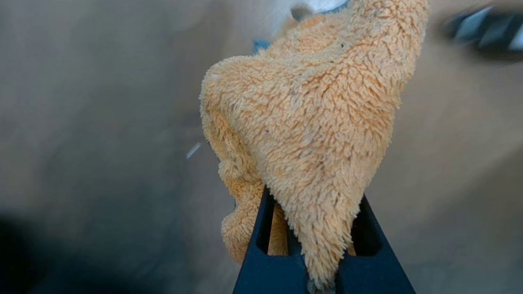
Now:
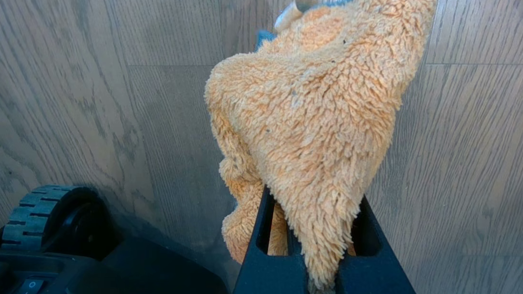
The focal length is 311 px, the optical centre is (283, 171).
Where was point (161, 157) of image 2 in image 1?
[94, 182]
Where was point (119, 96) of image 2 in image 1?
[45, 119]
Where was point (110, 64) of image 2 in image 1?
[34, 85]
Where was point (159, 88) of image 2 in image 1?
[91, 111]
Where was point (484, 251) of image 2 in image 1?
[413, 261]
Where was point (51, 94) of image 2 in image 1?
out of view
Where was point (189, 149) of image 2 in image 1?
[125, 174]
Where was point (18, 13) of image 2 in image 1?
out of view
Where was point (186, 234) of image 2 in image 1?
[122, 261]
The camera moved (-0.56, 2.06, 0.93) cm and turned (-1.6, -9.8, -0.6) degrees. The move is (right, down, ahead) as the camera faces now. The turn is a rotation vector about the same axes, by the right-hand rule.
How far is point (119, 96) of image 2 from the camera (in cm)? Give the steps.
In image 1: (45, 119)
Lens distortion: small
Without the rotation = (45, 119) rotated by (1.6, 9.8, 0.6) degrees = (120, 114)
Shift in y = 114 − 96 = 18 px
Pixels from centre = 114 − 171 = -57 px
Depth = (focal length × move down − pixels from centre × move ahead) / shift = (311 × 2.06 − (-57) × 0.93) / 18 = (640.66 − (-53.01)) / 18 = 693.67 / 18 = 38.5 cm
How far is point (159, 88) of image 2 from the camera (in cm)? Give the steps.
In image 1: (91, 111)
Lens distortion: small
Without the rotation = (91, 111) rotated by (1.6, 9.8, 0.6) degrees = (158, 106)
Shift in y = 106 − 88 = 18 px
Pixels from centre = 106 − 171 = -65 px
Depth = (focal length × move down − pixels from centre × move ahead) / shift = (311 × 2.06 − (-65) × 0.93) / 18 = (640.66 − (-60.45)) / 18 = 701.11 / 18 = 39.0 cm
